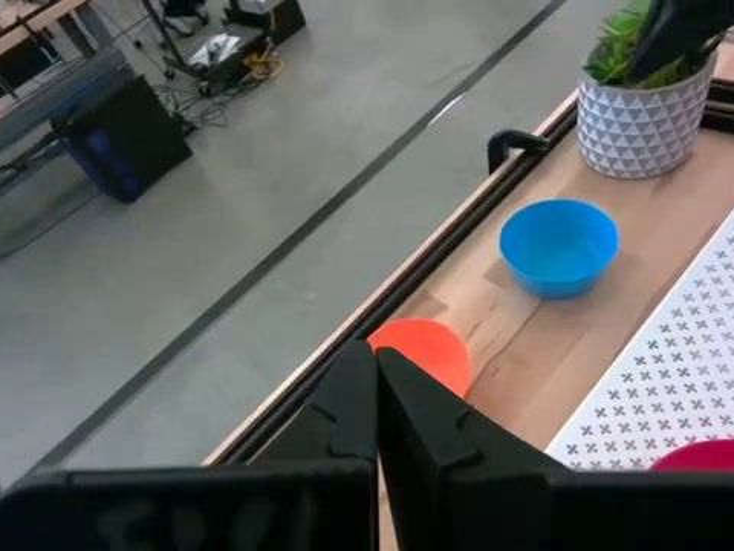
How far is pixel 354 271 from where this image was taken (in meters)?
1.823

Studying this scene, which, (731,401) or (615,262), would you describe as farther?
(615,262)

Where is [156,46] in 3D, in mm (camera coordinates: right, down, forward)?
(-1449, -1575, 3314)

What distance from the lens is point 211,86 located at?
2.971 m

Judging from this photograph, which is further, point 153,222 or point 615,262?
point 153,222

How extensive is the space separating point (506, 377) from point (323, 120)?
7.418 ft

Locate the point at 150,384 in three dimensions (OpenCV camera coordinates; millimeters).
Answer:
(-781, 395, 1730)

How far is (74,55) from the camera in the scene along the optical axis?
2480 millimetres

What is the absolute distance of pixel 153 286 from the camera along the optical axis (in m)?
2.067

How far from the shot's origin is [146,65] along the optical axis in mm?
3282

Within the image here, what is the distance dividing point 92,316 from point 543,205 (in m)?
2.033

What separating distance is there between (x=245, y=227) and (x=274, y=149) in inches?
21.38

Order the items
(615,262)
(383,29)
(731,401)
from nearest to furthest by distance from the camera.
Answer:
(731,401)
(615,262)
(383,29)

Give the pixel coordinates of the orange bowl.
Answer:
(422, 355)

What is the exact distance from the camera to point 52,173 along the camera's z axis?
297.1 cm

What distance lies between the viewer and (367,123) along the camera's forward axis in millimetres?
2425

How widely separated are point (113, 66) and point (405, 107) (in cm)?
149.5

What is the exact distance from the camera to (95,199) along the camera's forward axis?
2.657 m
